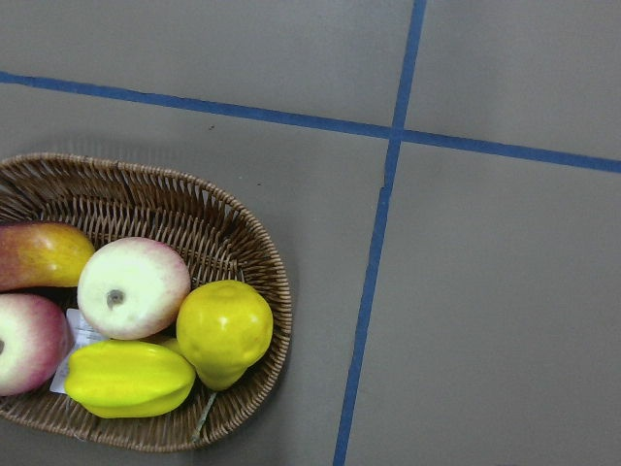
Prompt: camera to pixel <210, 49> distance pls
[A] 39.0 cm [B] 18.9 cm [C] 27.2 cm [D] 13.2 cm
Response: A

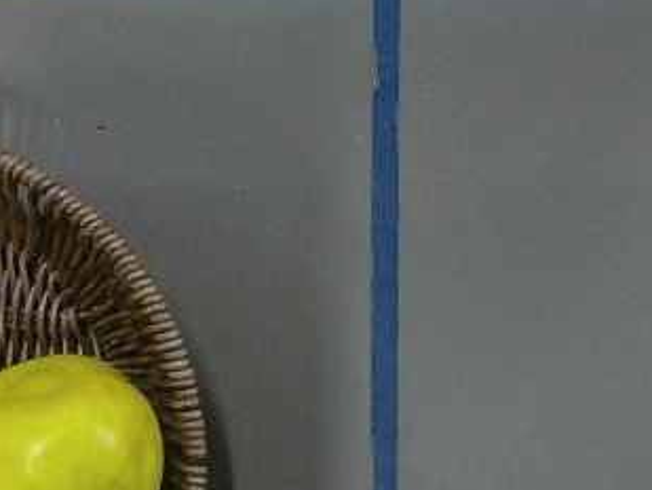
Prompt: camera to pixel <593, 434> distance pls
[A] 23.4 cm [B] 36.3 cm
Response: B

